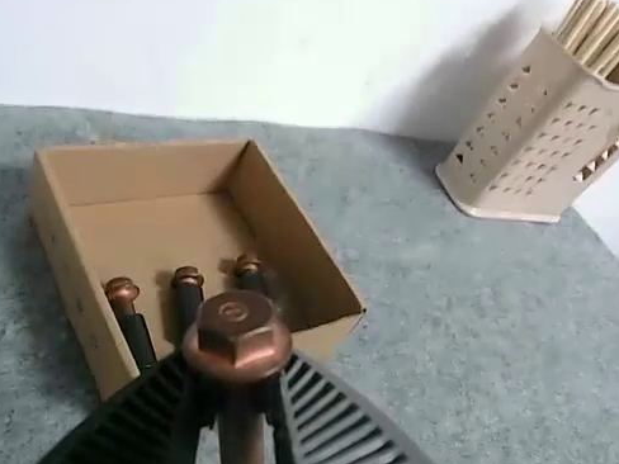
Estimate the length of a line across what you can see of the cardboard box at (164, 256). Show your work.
Physical size ≈ 16.0 cm
Opposite edges: (56, 276), (313, 230)
Size in the image = √((313 − 56)² + (276 − 230)²) = 261 px
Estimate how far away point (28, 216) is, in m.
0.36
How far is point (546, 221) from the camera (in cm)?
60.3
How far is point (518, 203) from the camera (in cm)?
56.3
